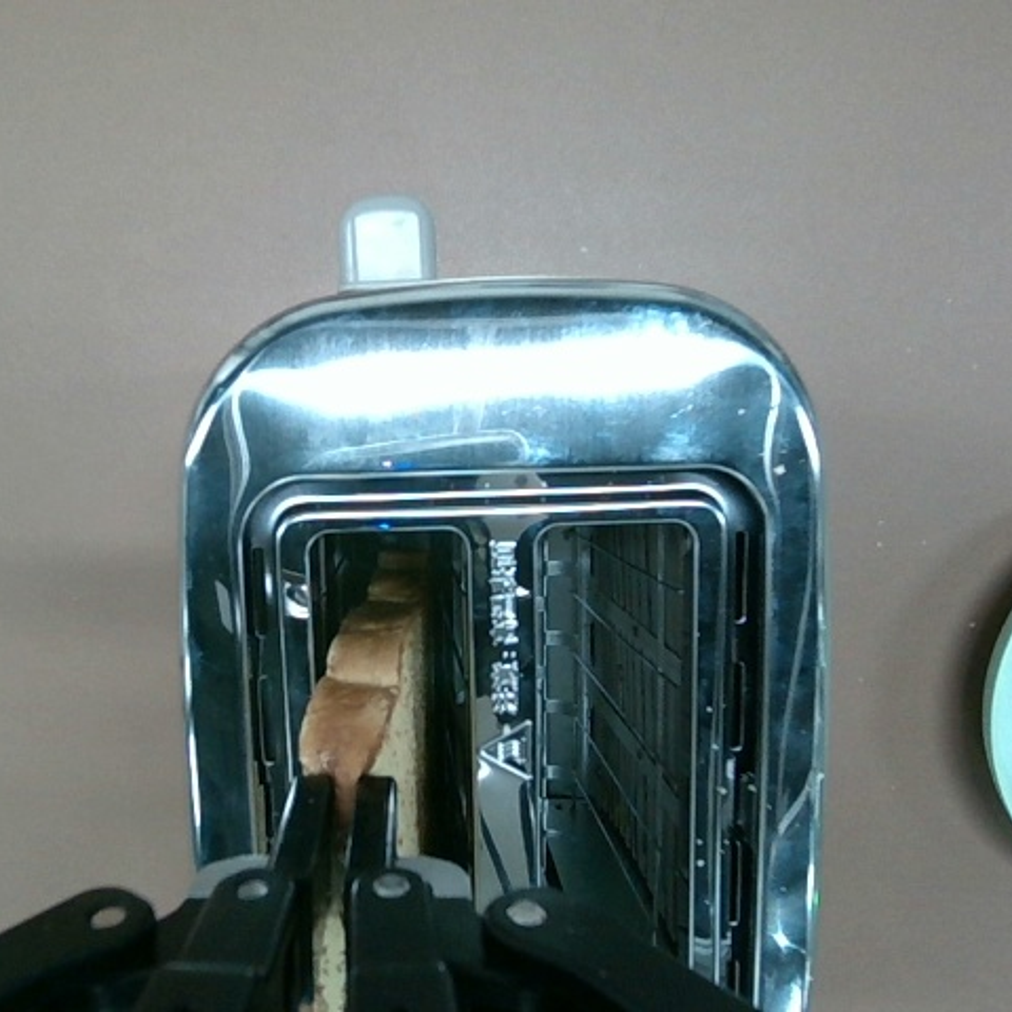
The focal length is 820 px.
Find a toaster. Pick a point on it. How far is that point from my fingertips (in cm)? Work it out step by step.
Where the fingertips would meet: at (341, 824), depth ≈ 16.4 cm
Toaster: at (589, 452), depth ≈ 18.1 cm
Ahead = object depth - fingertip depth = 18.1 - 16.4 = 1.7 cm
Right of the fingertips ≈ 5.4 cm
Down from the fingertips ≈ -7.6 cm
Total distance = sqrt(ahead^2 + right^2 + down^2) = sqrt(1.7^2 + 5.4^2 + (-7.6)^2) = 9.5 cm
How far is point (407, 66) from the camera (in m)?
0.345
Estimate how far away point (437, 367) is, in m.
0.180
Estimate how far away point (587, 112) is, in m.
0.347
